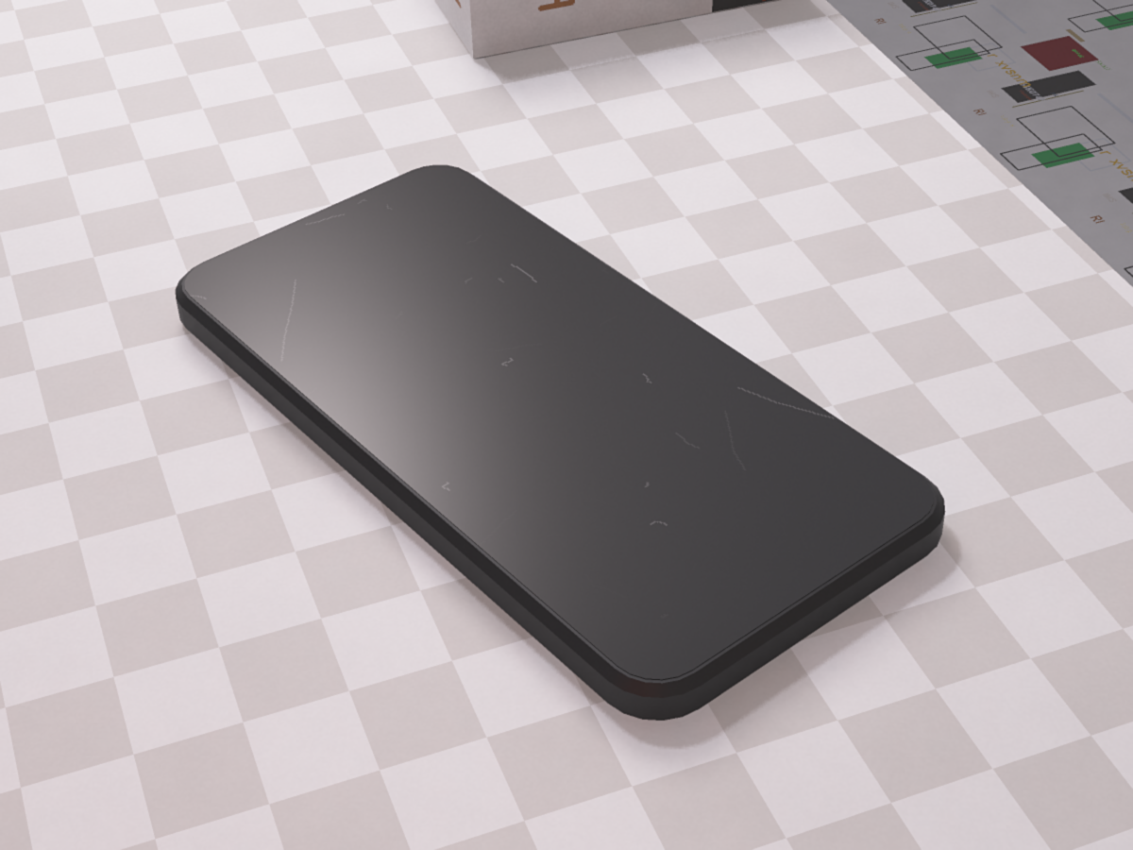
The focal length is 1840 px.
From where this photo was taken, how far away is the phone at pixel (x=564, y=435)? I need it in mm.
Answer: approx. 310 mm
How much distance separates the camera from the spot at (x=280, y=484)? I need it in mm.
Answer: approx. 314 mm
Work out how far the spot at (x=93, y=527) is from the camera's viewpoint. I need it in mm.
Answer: approx. 307 mm
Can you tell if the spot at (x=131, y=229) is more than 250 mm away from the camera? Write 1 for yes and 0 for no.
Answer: 1
